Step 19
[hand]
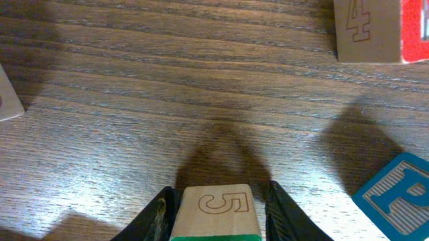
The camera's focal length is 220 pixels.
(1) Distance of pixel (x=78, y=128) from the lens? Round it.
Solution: 4 in.
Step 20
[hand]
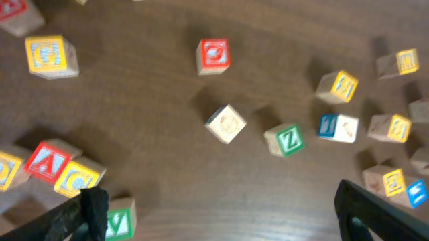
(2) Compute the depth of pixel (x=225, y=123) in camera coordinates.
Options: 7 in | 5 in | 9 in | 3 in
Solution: 9 in
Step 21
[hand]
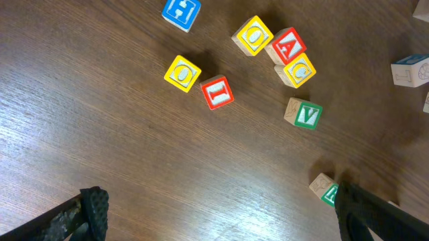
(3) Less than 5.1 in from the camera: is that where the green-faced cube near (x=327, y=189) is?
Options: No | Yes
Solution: No
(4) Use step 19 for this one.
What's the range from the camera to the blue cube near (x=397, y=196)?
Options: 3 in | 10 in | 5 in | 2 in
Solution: 3 in
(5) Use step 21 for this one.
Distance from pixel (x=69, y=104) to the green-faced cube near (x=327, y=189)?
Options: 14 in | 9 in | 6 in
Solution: 14 in
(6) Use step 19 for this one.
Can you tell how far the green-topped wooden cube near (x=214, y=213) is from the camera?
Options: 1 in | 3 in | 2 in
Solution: 3 in
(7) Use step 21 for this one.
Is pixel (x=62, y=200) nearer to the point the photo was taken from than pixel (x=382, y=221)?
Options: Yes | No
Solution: No
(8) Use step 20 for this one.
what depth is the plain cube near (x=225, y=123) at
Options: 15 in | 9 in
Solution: 9 in
